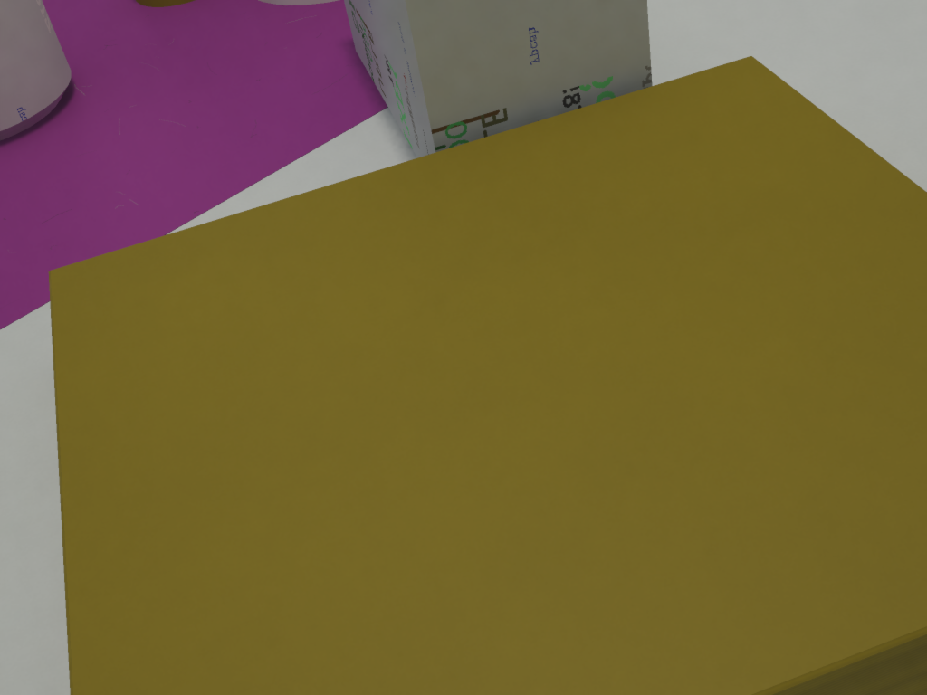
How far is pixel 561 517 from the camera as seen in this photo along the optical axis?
211 mm

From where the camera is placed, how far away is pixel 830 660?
0.180 metres

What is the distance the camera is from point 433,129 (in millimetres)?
322

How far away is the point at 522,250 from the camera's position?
0.277 m

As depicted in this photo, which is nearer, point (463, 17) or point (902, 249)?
point (902, 249)

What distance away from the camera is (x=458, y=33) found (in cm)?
30.8

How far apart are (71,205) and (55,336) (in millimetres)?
111

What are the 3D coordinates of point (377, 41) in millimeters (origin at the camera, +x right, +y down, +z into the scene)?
(-28, -99, 371)

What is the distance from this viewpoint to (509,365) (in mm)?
246

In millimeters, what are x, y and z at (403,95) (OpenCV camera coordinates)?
(-18, -77, 353)

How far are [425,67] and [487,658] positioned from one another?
6.91 inches

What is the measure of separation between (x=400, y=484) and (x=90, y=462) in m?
0.070

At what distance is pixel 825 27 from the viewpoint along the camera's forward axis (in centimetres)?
39.0

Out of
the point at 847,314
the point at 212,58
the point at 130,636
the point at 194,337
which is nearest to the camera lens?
the point at 130,636

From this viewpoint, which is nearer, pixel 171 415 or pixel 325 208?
pixel 171 415

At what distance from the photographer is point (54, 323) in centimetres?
28.5

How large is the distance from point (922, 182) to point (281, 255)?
17.4 cm

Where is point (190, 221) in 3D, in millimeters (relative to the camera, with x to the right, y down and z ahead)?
(-86, -40, 360)

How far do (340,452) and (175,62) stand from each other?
0.891ft

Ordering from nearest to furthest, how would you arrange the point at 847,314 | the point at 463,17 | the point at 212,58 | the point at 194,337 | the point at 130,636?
the point at 130,636, the point at 847,314, the point at 194,337, the point at 463,17, the point at 212,58

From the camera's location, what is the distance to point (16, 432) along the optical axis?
0.294 meters

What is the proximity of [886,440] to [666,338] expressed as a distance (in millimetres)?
51

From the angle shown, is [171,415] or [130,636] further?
[171,415]
